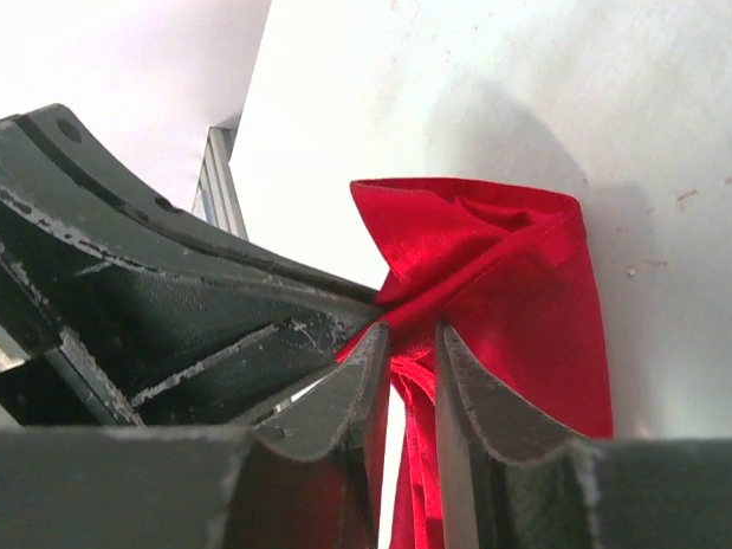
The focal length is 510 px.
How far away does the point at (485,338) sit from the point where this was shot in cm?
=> 14.6
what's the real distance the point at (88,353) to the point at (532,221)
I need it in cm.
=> 12.4
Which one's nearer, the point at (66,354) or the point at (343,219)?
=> point at (66,354)
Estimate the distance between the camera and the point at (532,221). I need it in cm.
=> 13.8
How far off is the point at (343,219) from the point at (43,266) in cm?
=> 16.4
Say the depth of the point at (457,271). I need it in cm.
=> 14.3
